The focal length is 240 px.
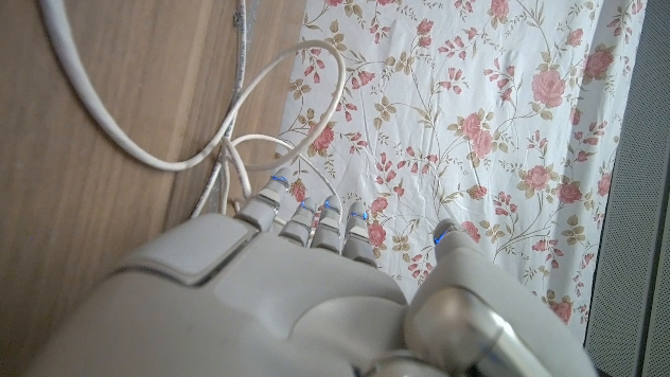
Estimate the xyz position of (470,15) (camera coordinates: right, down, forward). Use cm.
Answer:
(31.7, -37.5, 56.0)

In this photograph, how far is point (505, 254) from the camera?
0.57 metres

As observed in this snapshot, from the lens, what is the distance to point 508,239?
0.57m

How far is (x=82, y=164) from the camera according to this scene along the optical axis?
102mm

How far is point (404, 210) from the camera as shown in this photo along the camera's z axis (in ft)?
1.81

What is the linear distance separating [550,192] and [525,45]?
33.4cm

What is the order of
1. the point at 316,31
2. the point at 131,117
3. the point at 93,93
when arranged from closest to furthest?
the point at 93,93 < the point at 131,117 < the point at 316,31

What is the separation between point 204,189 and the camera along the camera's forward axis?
8.51 inches

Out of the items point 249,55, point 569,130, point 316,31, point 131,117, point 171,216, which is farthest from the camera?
point 569,130

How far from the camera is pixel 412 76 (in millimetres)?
550

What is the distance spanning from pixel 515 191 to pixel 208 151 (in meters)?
0.66

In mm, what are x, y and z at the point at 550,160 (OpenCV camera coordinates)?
(525, -63, 568)

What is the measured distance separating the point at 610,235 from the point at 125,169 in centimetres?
176.7

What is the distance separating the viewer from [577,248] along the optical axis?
1.900 ft

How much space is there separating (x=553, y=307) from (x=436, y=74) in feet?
2.03

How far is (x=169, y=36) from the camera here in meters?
0.14

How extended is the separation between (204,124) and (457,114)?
1.805 feet

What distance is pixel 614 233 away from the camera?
43.55 inches

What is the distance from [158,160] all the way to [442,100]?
1.890 ft

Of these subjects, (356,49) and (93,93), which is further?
(356,49)

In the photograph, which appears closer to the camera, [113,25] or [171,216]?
[113,25]

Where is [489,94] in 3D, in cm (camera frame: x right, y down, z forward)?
(36.9, -20.6, 56.5)

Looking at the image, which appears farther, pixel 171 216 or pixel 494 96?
pixel 494 96
